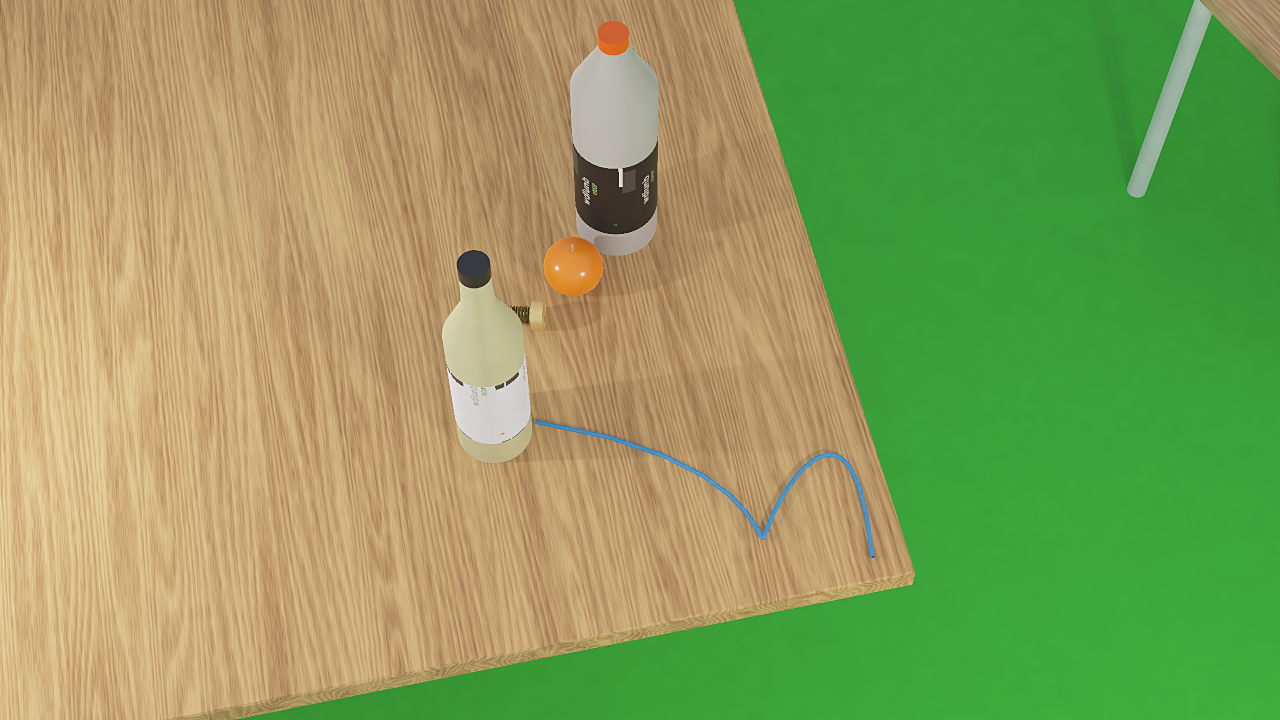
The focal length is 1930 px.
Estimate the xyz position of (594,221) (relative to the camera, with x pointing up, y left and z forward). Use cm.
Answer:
(14.7, 4.8, 204.0)

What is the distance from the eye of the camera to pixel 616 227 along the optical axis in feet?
6.688

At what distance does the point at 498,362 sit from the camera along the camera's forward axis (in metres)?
1.793

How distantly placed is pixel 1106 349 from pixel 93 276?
4.731ft

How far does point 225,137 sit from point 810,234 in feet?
3.324

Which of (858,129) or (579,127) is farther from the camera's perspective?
(858,129)

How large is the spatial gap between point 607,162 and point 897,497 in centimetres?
89.1

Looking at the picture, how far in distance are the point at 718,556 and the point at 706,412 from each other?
6.44 inches

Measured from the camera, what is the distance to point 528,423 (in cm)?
193.6

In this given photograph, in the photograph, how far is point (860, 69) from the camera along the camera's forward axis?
119.83 inches

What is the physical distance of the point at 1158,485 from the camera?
2.657 metres

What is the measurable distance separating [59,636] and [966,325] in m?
1.431

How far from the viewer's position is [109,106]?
2191mm

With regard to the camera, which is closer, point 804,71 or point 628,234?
point 628,234

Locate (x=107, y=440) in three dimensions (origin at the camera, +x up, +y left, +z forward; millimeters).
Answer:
(-82, 542, 1965)

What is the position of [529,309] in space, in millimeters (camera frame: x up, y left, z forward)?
(53, 116, 2018)

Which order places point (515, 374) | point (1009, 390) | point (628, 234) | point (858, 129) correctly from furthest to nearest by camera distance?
1. point (858, 129)
2. point (1009, 390)
3. point (628, 234)
4. point (515, 374)

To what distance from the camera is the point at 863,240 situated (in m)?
2.872

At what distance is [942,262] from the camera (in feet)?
9.354

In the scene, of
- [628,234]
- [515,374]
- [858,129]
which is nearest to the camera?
[515,374]

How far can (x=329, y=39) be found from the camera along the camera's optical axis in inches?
88.31

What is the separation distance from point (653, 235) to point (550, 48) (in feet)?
0.953
